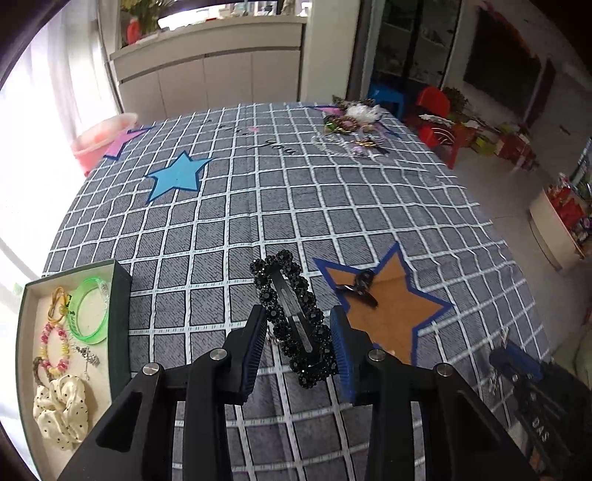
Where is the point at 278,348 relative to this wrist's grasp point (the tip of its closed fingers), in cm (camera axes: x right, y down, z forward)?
(-1.7, 4.6, 5.1)

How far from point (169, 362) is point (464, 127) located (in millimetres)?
2671

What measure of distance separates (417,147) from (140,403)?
0.567m

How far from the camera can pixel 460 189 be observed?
33.8cm

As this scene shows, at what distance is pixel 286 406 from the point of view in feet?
0.504

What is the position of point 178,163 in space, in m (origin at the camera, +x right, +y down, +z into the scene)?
(-0.203, -0.152, 0.328)

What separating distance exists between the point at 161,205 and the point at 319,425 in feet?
1.031

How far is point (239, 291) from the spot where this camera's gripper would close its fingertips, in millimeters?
96

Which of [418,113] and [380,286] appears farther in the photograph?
[418,113]

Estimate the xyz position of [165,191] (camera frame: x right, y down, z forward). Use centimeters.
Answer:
(-19.5, -9.1, 28.6)

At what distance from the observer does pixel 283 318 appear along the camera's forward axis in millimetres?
121

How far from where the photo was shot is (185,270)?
21.8 centimetres

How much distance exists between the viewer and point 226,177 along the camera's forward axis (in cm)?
30.6

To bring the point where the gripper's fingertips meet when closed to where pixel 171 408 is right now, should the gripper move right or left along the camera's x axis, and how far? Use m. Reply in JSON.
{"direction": "left", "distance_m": 0.043}

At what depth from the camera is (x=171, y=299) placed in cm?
19.6

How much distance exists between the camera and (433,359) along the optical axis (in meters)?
0.178

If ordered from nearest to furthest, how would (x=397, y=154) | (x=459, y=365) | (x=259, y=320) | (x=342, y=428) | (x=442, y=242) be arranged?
(x=259, y=320)
(x=342, y=428)
(x=459, y=365)
(x=442, y=242)
(x=397, y=154)

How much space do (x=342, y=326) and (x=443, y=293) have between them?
19.2cm

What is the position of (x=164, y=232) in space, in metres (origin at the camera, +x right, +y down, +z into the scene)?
(-0.164, -0.025, 0.244)

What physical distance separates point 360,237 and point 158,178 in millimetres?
316

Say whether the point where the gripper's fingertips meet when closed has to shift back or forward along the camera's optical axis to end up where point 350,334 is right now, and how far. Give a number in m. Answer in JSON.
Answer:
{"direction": "back", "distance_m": 0.042}

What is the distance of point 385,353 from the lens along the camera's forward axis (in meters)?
0.073

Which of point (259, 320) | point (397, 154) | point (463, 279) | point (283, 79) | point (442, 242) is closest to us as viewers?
point (259, 320)

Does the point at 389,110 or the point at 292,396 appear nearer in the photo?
the point at 292,396

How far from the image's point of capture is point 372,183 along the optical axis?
319 mm

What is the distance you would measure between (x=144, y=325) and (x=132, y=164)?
33.3cm
